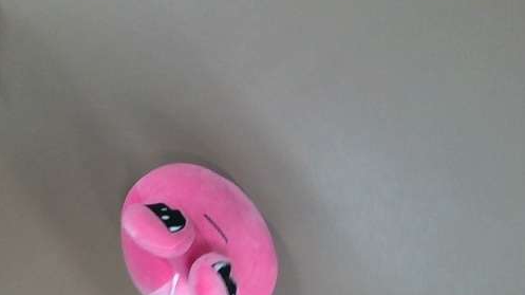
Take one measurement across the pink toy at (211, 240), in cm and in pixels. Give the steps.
Actual span ≈ 14.9 cm
Edge pixels: (128, 269), (264, 223)
Span in the image = √((264 − 128)² + (269 − 223)²) = 144 px
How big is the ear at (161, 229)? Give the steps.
Actual span ≈ 6.1 cm
Edge pixels: (125, 211), (190, 244)
Span in the image = √((190 − 125)² + (244 − 211)²) = 73 px
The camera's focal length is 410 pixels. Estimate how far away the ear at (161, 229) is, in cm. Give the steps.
Depth = focal length × actual span ÷ span in the image = 410 × 6.1 ÷ 73 = 34.3 cm
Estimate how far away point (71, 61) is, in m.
0.545
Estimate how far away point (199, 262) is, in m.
0.341
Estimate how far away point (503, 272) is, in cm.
43.4
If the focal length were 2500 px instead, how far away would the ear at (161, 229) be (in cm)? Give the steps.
Depth = focal length × actual span ÷ span in the image = 2500 × 6.1 ÷ 73 = 208.9 cm
